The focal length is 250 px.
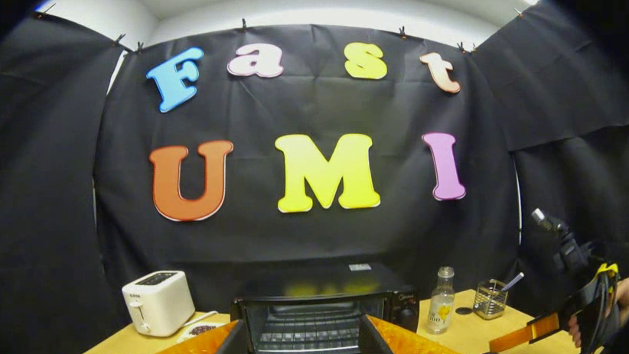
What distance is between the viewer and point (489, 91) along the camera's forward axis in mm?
880

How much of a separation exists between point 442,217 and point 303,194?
19.24 inches

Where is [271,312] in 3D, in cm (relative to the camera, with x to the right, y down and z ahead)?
(-10.6, 37.5, 50.8)

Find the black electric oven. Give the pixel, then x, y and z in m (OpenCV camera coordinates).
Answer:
[307,316], at (-0.015, 0.373, 0.493)

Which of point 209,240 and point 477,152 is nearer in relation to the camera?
point 209,240

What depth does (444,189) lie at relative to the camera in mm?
781

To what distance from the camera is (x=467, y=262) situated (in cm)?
73.2

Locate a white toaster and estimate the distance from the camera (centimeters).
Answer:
(158,303), 40.0 centimeters

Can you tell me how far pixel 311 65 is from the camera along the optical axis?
2.975 feet

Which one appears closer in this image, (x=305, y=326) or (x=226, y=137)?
(x=305, y=326)

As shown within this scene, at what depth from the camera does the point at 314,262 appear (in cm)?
69.2

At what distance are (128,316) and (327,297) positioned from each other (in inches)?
32.52

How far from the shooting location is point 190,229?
0.674 m

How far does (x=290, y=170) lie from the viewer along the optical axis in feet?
2.520

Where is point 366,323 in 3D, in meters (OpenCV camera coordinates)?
(0.032, 0.096, 0.117)

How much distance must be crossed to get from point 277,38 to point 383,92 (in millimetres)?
537

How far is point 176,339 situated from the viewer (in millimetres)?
388

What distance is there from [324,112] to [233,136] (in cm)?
33.0
